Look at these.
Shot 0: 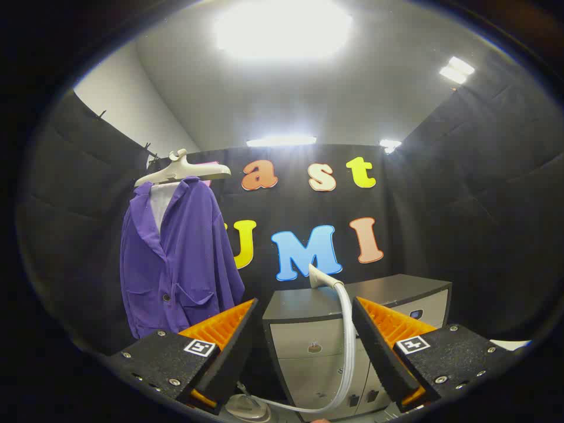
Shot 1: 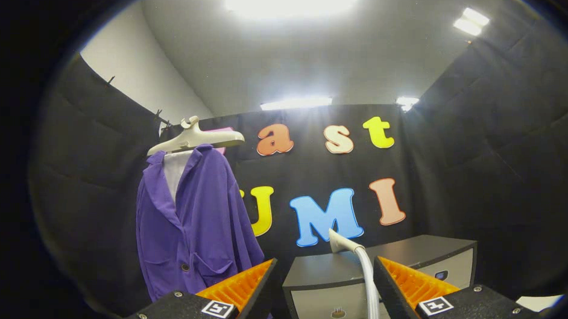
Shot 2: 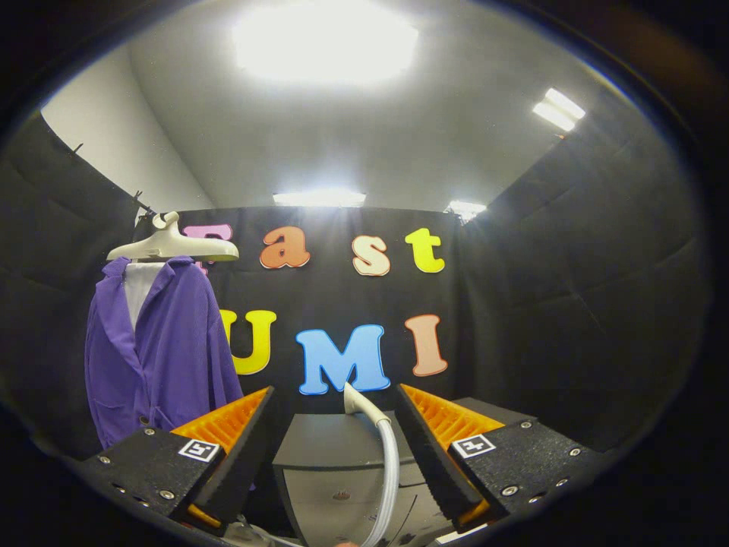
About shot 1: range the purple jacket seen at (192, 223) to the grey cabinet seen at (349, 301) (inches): 17.5
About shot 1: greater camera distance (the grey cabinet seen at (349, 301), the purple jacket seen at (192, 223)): purple jacket
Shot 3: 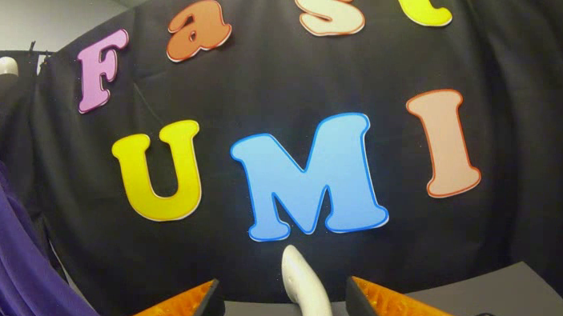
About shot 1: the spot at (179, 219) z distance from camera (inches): 18.1
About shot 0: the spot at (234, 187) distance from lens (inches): 44.8
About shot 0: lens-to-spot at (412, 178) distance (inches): 30.5
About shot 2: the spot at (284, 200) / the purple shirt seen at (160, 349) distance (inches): 82.9
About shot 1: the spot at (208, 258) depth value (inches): 16.4
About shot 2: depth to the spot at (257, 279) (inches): 37.7
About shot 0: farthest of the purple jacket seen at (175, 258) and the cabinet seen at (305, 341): purple jacket
